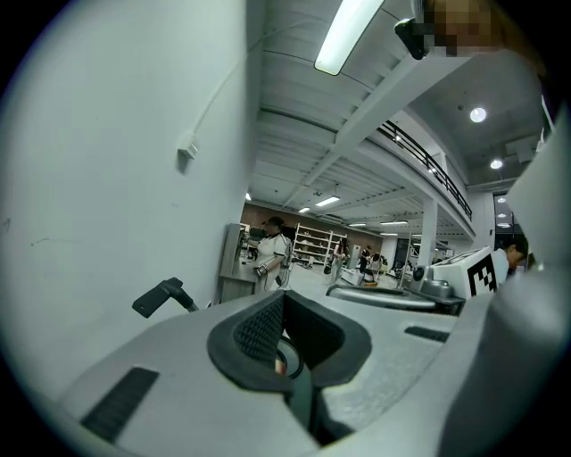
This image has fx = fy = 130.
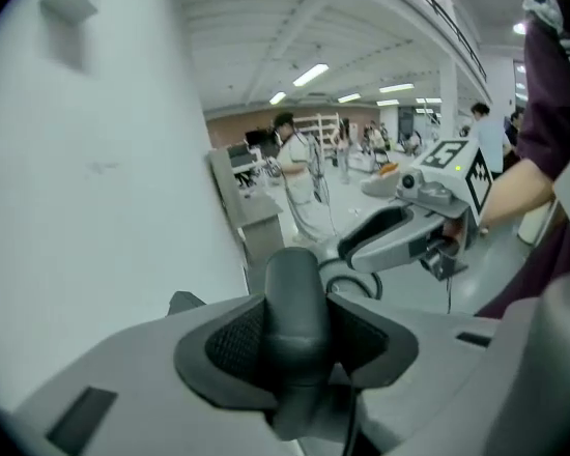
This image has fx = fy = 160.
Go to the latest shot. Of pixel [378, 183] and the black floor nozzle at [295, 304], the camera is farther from pixel [378, 183].
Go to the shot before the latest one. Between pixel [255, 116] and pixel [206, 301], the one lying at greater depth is pixel [255, 116].
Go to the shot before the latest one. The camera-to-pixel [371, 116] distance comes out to 1018 mm.
